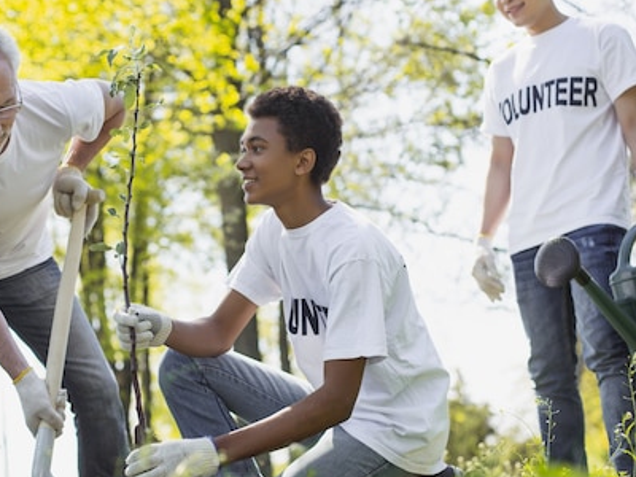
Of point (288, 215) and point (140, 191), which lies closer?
point (288, 215)

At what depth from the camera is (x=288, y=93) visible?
10.9 ft

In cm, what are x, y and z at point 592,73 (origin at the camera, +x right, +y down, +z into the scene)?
(91, -55, 366)

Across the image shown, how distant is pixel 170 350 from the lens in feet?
11.4

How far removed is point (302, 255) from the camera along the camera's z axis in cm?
324

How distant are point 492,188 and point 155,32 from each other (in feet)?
19.8

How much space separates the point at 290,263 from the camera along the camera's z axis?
329cm

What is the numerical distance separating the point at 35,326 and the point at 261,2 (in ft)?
22.6

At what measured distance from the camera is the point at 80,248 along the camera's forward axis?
3.31 meters

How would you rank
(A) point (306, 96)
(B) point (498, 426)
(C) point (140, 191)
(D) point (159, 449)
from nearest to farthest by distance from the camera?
(D) point (159, 449), (A) point (306, 96), (B) point (498, 426), (C) point (140, 191)

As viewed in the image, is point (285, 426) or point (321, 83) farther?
point (321, 83)

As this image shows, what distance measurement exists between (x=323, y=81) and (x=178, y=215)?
3.48 m

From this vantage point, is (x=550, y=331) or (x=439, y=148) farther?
(x=439, y=148)

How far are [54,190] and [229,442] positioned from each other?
3.85 ft

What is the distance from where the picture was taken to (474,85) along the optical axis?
10.0 metres

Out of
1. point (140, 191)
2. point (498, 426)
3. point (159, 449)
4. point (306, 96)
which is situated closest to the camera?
point (159, 449)

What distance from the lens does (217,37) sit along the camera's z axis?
9.12 metres

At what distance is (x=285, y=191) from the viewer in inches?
127

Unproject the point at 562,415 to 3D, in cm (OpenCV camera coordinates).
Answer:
(80, 59, 359)

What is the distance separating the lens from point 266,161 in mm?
3230

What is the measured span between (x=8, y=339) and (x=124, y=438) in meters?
0.60

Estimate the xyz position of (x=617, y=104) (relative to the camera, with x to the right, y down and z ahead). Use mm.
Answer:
(989, -443, 3620)

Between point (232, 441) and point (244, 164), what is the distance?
857 millimetres
